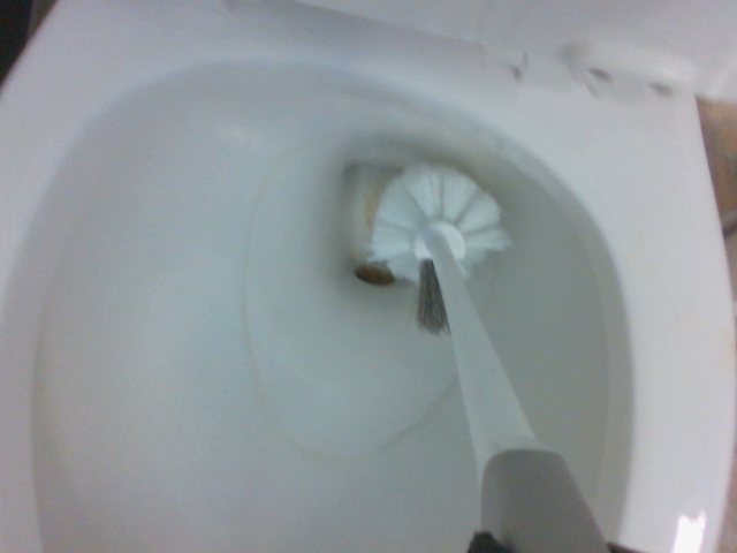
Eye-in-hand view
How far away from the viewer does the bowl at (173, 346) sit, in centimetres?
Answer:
43.9
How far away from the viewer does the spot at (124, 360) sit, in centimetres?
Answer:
40.9
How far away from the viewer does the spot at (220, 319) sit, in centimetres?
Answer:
46.8
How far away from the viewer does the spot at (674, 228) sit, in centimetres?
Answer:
28.2
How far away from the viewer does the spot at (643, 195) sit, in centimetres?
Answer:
28.3
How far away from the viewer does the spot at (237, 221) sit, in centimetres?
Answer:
46.0
